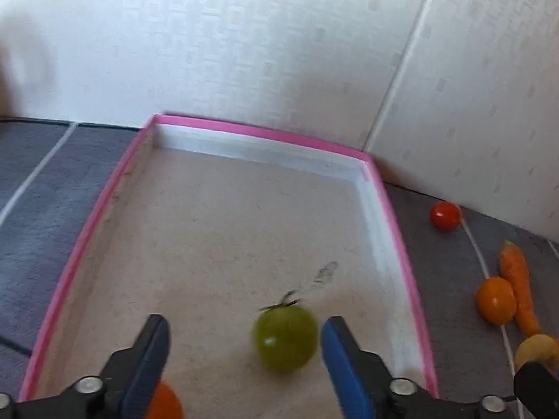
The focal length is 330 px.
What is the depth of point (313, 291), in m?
0.196
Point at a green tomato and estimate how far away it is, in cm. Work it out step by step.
Location: (284, 331)
Opposite edges: (258, 350), (316, 323)
Apparent span = √((316 − 258)² + (350 − 323)²) = 64 px
True span ≈ 3.1 cm
Depth = focal length × true span / apparent span = 330 × 3.1 / 64 = 16.0 cm
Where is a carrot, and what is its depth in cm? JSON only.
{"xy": [511, 262], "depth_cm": 22.3}
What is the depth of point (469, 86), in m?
0.204
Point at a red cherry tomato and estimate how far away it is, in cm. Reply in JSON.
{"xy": [446, 216], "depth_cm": 24.9}
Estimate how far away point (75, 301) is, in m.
0.151
